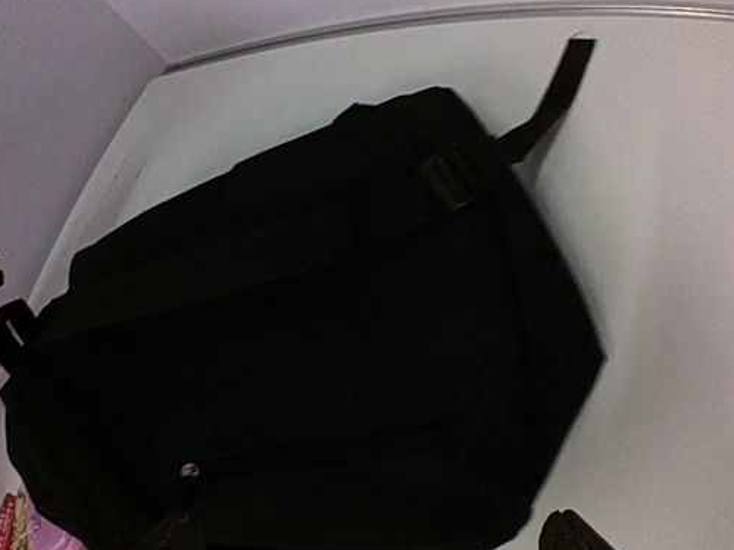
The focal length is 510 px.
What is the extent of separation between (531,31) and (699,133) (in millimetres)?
184

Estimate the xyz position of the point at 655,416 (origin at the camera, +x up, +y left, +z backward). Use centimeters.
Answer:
(-7.5, -15.3, -23.2)

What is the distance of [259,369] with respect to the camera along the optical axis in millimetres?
288

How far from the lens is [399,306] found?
10.70 inches

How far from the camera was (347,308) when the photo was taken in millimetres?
283

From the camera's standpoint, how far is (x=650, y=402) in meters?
0.236

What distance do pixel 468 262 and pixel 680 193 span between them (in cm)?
15.0

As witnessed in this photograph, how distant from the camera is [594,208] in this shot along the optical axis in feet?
0.990

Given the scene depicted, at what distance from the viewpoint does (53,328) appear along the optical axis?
375 millimetres

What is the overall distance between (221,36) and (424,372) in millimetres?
633

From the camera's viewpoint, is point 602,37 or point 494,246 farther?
point 602,37

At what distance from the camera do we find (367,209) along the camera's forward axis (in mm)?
311

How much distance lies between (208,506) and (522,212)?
0.788 feet

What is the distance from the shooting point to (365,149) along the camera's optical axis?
0.354 metres

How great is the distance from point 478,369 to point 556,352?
0.135ft

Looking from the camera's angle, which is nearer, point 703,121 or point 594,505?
point 594,505

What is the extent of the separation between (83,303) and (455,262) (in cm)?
30.1

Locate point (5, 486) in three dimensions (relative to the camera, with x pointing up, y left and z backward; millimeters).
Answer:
(-260, 456, -486)

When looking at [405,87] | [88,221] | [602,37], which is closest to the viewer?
[602,37]

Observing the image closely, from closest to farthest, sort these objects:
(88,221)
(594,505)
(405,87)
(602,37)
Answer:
(594,505) < (602,37) < (405,87) < (88,221)

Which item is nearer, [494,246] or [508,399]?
[508,399]

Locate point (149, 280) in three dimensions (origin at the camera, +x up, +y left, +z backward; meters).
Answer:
(-0.003, 0.165, -0.362)

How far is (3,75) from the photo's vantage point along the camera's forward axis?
0.576 metres
